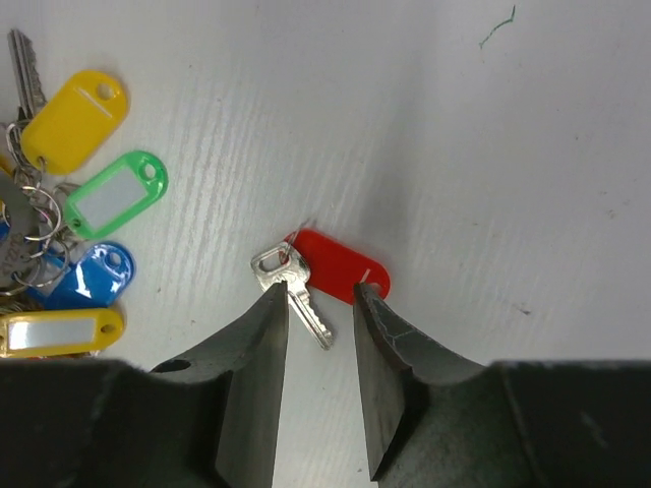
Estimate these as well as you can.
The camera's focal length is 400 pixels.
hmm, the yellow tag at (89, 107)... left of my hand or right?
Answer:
Left, I think.
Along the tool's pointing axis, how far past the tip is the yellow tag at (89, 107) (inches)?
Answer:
Looks like 2 in.
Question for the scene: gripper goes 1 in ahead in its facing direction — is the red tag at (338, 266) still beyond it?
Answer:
no
